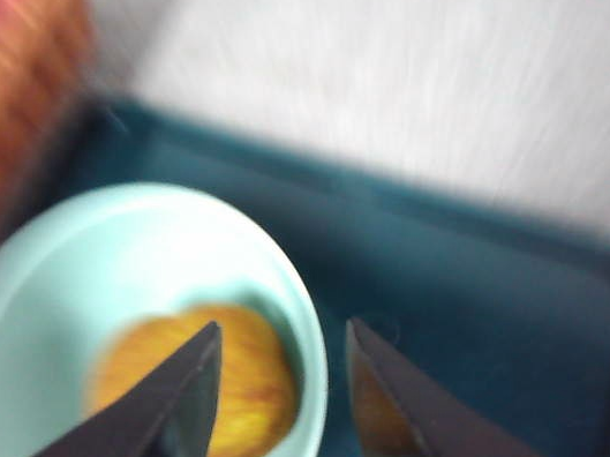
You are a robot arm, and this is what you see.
### How far left/right must the TCP travel to sit in line with the golden oval fruit at column 255, row 399? (in cm)
left: 0.9

### Gripper-frame vertical error to the golden oval fruit at column 255, row 399? (in cm)
down: 4.1

### How far left or right of the fingertips is the bowl at column 77, row 272? (in cm)
left: 7.5

### Teleop check — nudging the hand 3 cm forward, would it still be short of the bowl at column 77, row 272? (yes/no)
yes

